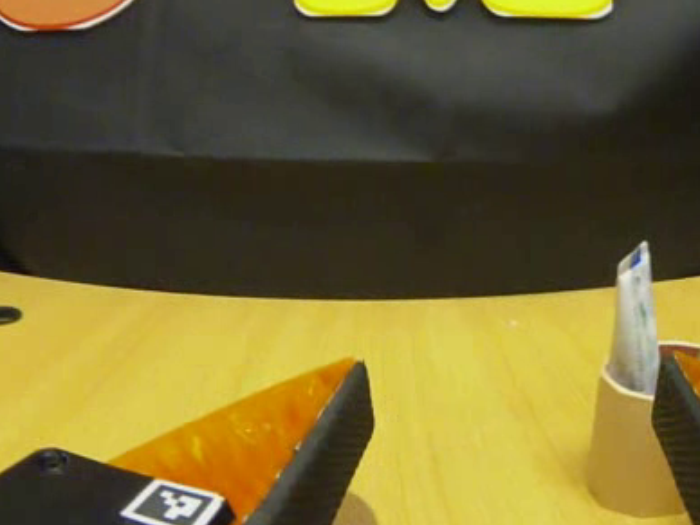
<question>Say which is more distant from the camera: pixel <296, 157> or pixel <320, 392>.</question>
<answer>Pixel <296, 157></answer>
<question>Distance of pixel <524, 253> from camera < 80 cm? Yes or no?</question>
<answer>Yes</answer>
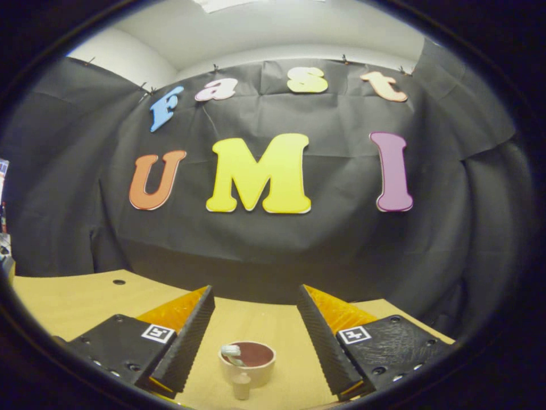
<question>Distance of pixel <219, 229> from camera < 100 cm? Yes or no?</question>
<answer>Yes</answer>
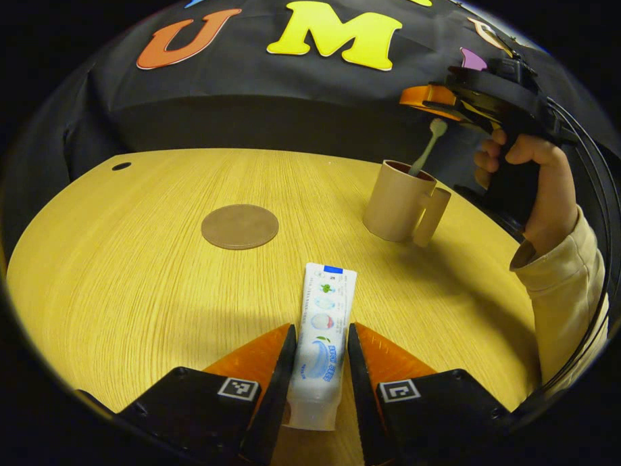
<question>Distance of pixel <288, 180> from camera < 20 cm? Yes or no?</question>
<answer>No</answer>
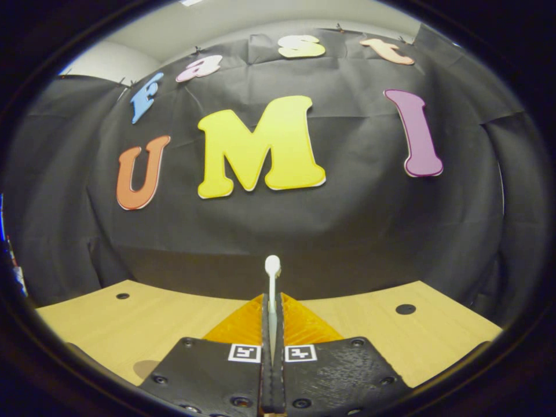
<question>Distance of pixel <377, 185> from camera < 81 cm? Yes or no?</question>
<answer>Yes</answer>
